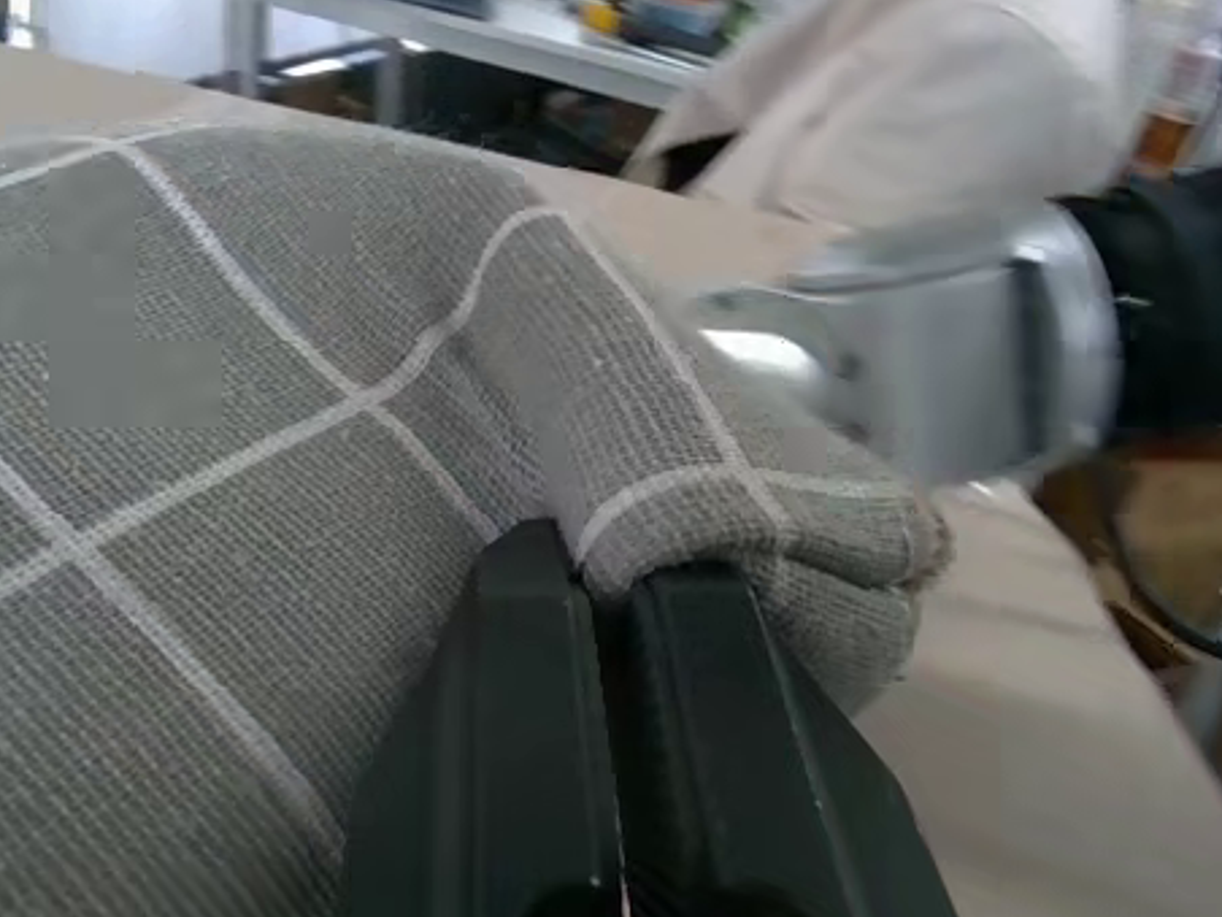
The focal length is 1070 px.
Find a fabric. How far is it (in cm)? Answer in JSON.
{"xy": [947, 85], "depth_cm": 73.0}
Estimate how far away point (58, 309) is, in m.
0.10
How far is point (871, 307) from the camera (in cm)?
20.6
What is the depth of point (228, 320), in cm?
11.0
